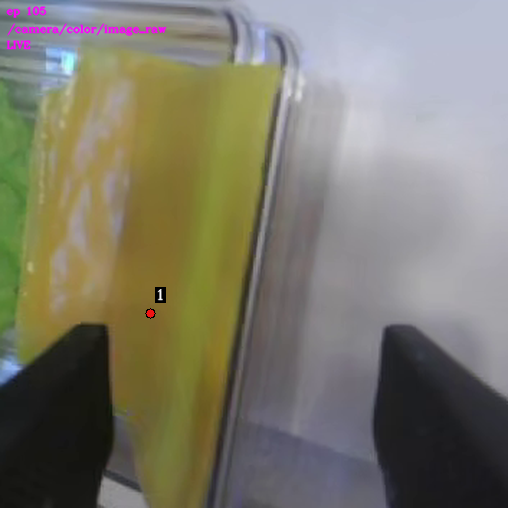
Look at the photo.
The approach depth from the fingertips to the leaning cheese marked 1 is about 4.7 centimetres.
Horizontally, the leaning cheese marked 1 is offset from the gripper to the left.
